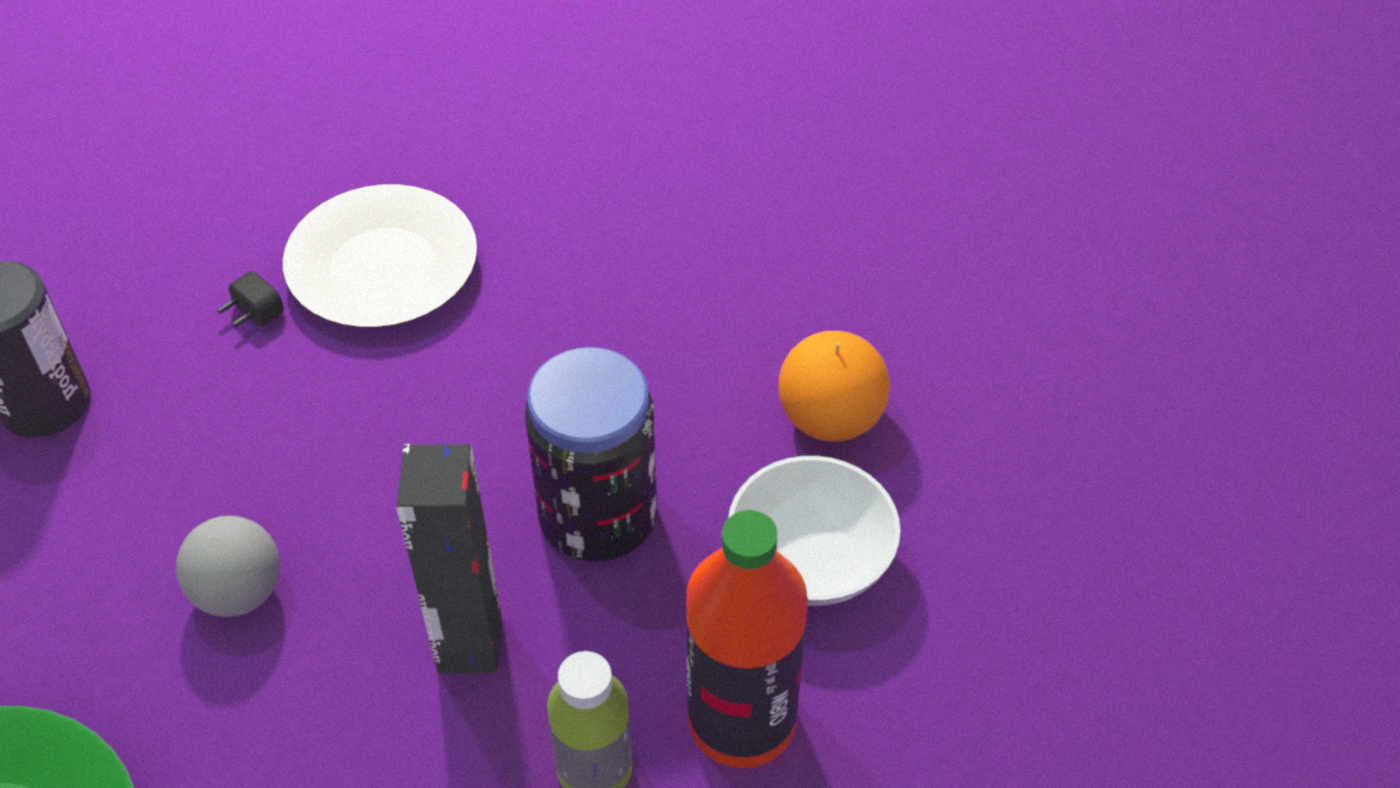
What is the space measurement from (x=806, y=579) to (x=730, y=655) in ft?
0.649

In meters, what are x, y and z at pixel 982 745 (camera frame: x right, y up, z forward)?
(0.178, -0.221, 1.075)

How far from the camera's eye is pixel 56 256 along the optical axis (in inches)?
52.44

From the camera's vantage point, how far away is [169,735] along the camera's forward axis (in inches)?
42.47

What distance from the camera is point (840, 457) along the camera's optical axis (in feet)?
3.979

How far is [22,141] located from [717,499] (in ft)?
2.216

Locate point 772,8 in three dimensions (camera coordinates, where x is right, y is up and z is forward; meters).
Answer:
(0.064, 0.342, 1.516)

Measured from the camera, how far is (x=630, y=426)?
41.66 inches

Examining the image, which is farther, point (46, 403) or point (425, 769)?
point (46, 403)

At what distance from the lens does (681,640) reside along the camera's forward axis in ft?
3.678

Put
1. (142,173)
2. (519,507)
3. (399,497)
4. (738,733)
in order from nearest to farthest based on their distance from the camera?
1. (399,497)
2. (738,733)
3. (519,507)
4. (142,173)

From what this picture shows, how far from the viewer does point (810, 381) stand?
1173mm

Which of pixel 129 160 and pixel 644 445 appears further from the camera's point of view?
pixel 129 160

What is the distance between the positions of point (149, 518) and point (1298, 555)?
788 mm

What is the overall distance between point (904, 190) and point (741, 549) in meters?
0.545

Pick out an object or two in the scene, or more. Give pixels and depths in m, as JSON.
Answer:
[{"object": "bottle", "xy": [590, 725], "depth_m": 0.982}, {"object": "ball", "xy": [228, 566], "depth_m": 1.086}]

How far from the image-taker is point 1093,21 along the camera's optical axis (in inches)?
59.28

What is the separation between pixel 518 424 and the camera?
123.1 cm
